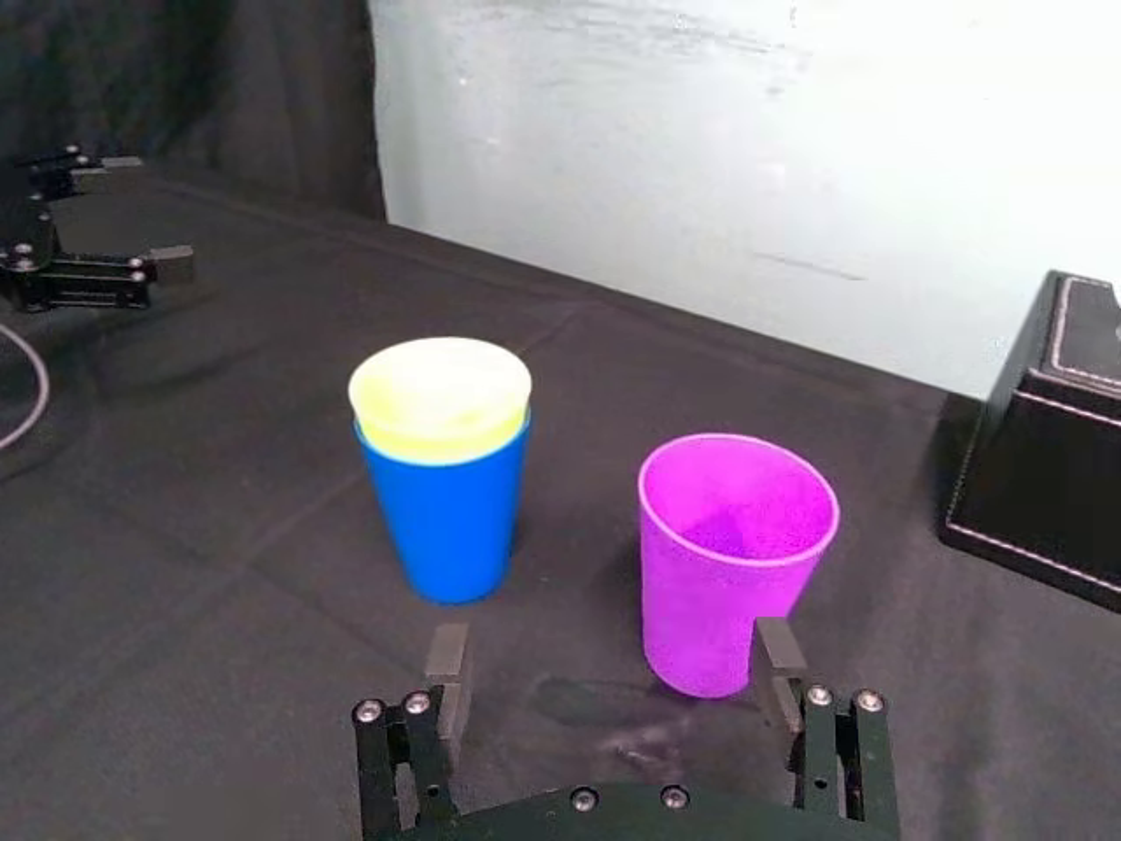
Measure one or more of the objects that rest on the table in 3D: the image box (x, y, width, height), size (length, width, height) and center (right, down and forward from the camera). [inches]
1. blue plastic cup: [356, 415, 175, 189], [2.3, 0.7, 3.0], [-1.6, 1.7, 10.3] in
2. purple plastic cup: [638, 433, 203, 264], [2.4, 2.4, 3.2], [2.2, 2.2, 9.6] in

